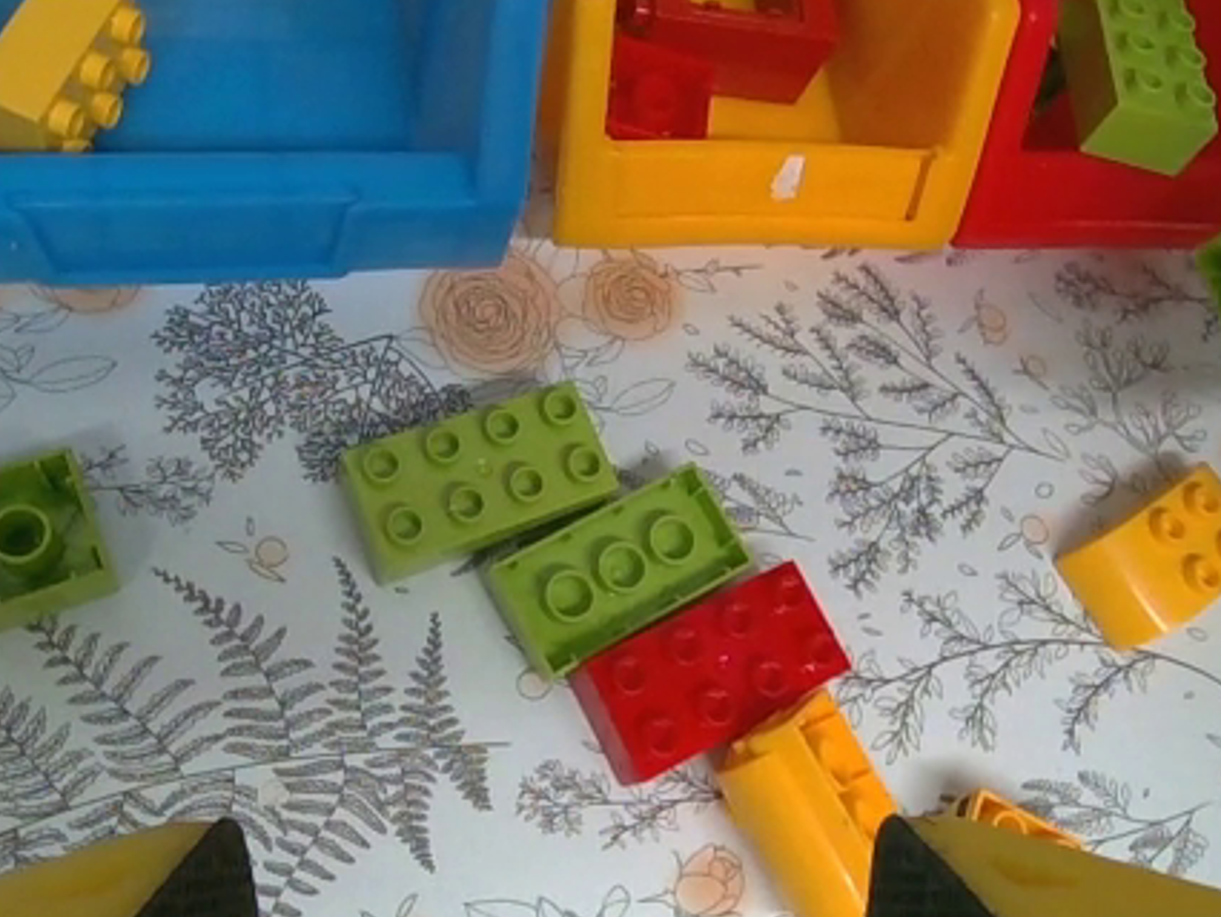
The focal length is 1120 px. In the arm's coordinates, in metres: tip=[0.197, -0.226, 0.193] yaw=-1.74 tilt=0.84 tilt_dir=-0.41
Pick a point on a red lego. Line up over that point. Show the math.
Red lego: pixel (743, 654)
Spot straight below the gripper: (353, 880)
Error right in the picture ≈ 0.092 m
Error up in the picture ≈ 0.052 m
Picture right, in the arm's axes = (cos(yaw), sin(yaw)) = (cos(-1.74), sin(-1.74)) = (-0.168, -0.986)
Picture up, in the arm's axes = (-sin(yaw), cos(yaw)) = (0.986, -0.168)
Move = error right × picture right + error up × picture up = 0.092 × (-0.168, -0.986) + 0.052 × (0.986, -0.168) = (0.036, -0.099) m
New position = tip + move = (0.197, -0.226) + (0.036, -0.099) = (0.233, -0.325) m
Length of the move = √(0.036² + (-0.099)²) = 0.105 m
Lined up already (within 0.02 m)? 0.105 ≥ 0.02, so no
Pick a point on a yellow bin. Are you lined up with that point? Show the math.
Yellow bin: pixel (864, 161)
Spot straight below the gripper: (353, 880)
Error right in the picture ≈ 0.125 m
Error up in the picture ≈ 0.184 m
Picture right, in the arm's axes = (cos(yaw), sin(yaw)) = (cos(-1.74), sin(-1.74)) = (-0.168, -0.986)
Picture up, in the arm's axes = (-sin(yaw), cos(yaw)) = (0.986, -0.168)
Move = error right × picture right + error up × picture up = 0.125 × (-0.168, -0.986) + 0.184 × (0.986, -0.168) = (0.160, -0.154) m
New position = tip + move = (0.197, -0.226) + (0.160, -0.154) = (0.357, -0.380) m
Length of the move = √(0.160² + (-0.154)²) = 0.222 m
Lined up (within 0.02 m)? 0.222 ≥ 0.02, so no
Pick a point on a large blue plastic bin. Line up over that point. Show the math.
Large blue plastic bin: pixel (331, 124)
Spot straight below the gripper: (353, 880)
Error right in the picture ≈ -0.017 m
Error up in the picture ≈ 0.203 m
Picture right, in the arm's axes = (cos(yaw), sin(yaw)) = (cos(-1.74), sin(-1.74)) = (-0.168, -0.986)
Picture up, in the arm's axes = (-sin(yaw), cos(yaw)) = (0.986, -0.168)
Move = error right × picture right + error up × picture up = -0.017 × (-0.168, -0.986) + 0.203 × (0.986, -0.168) = (0.203, -0.017) m
New position = tip + move = (0.197, -0.226) + (0.203, -0.017) = (0.400, -0.243) m
Length of the move = √(0.203² + (-0.017)²) = 0.204 m
Lined up already (within 0.02 m)? 0.204 ≥ 0.02, so no
